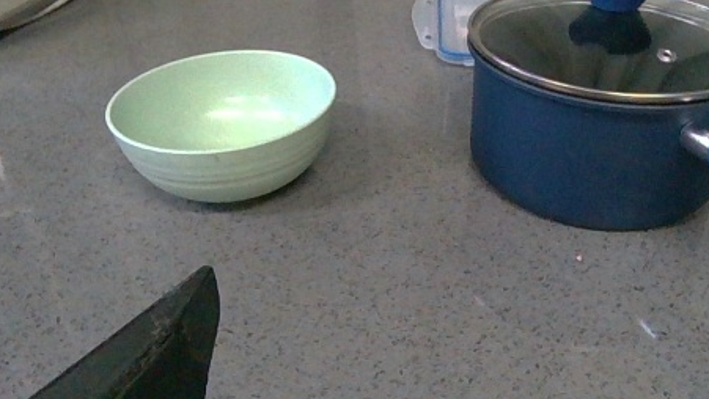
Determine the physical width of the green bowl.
0.122 meters
